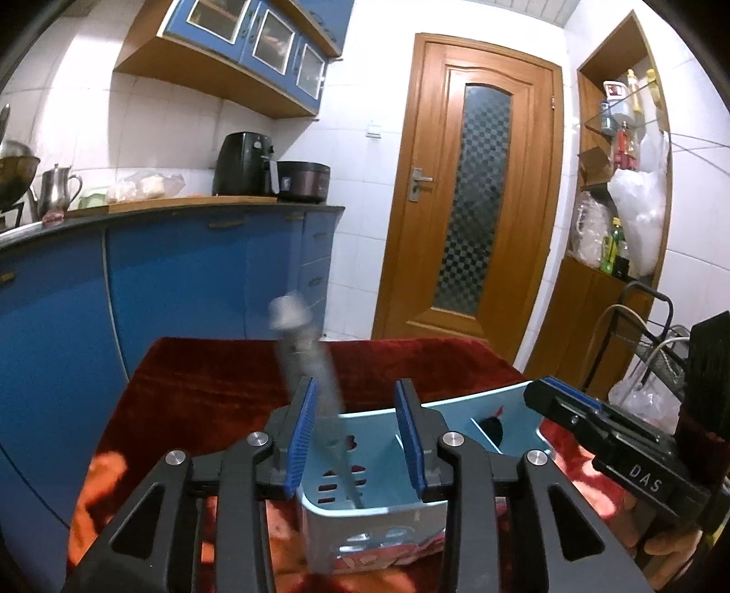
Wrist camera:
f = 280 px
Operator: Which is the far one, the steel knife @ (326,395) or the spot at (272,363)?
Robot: The spot at (272,363)
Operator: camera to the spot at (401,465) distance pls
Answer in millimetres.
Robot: 171 mm
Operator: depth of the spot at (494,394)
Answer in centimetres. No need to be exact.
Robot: 18 cm
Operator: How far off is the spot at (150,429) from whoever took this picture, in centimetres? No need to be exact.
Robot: 20 cm
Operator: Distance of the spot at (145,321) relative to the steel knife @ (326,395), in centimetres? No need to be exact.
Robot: 58 cm
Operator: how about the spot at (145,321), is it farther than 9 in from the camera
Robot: Yes
